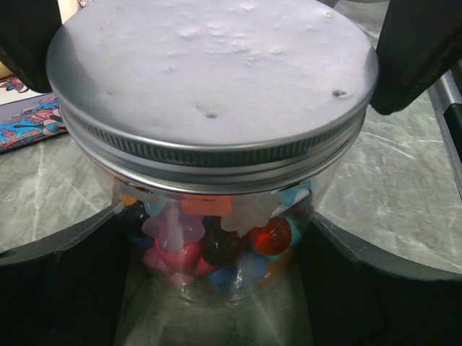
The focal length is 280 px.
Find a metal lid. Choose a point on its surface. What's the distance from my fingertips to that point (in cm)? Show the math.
Where the fingertips would meet: at (218, 208), depth ~ 14.9 cm
Metal lid: at (201, 96), depth ~ 5.7 cm
Ahead = object depth - fingertip depth = 5.7 - 14.9 = -9.2 cm
Right of the fingertips ~ 0.0 cm
Down from the fingertips ~ -3.3 cm
Distance = sqrt(ahead**2 + right**2 + down**2) = sqrt((-9.2)**2 + 0.0**2 + (-3.3)**2) = 9.8 cm
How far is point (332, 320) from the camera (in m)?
0.093
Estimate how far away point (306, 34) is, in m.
0.073
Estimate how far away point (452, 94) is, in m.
0.231
